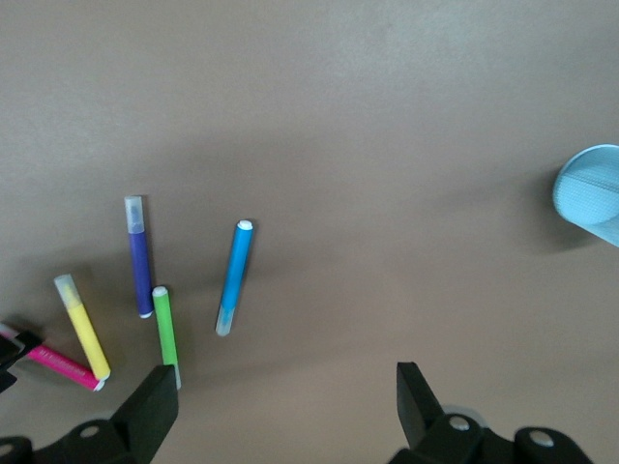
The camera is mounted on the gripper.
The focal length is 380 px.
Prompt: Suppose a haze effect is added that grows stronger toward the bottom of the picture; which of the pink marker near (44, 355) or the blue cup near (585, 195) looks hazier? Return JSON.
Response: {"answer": "the pink marker"}

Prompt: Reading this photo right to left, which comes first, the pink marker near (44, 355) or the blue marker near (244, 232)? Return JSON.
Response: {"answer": "the blue marker"}

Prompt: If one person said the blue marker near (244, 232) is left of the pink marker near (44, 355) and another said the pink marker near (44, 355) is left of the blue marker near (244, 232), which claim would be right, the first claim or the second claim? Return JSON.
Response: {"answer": "the second claim"}

